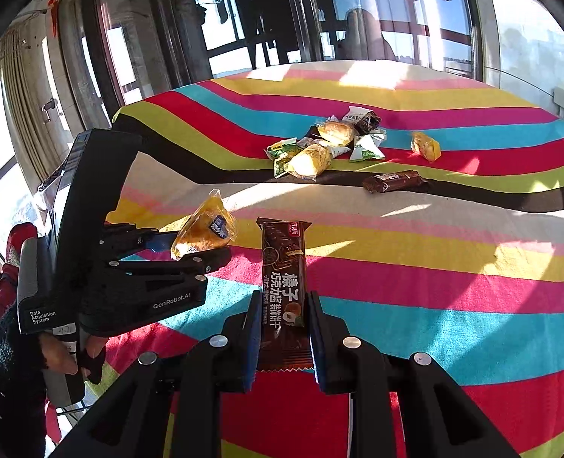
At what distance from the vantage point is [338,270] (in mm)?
196

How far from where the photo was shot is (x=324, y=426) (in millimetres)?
104

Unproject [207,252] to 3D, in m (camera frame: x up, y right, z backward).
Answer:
(-0.018, -0.059, -0.178)

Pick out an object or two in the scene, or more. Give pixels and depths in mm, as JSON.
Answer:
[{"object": "brown chocolate wafer bar", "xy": [283, 277], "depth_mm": 120}]

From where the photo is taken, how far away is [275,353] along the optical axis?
0.098 m

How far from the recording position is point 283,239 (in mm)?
134

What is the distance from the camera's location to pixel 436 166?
31.1 centimetres

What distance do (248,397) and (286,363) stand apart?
64 millimetres

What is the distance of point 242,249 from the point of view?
0.237 metres

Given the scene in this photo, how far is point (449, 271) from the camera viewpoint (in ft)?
0.552

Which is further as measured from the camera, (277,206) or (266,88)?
(266,88)

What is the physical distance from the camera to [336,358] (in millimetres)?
70

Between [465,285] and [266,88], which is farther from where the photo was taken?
[266,88]

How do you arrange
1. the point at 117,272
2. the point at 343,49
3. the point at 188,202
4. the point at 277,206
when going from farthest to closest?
the point at 343,49, the point at 188,202, the point at 277,206, the point at 117,272

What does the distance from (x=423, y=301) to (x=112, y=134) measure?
227 mm

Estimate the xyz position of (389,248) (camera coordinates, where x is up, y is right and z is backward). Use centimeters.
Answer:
(-1.7, 10.2, -20.4)

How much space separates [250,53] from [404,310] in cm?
199.7

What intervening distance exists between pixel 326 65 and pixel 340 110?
11.0cm
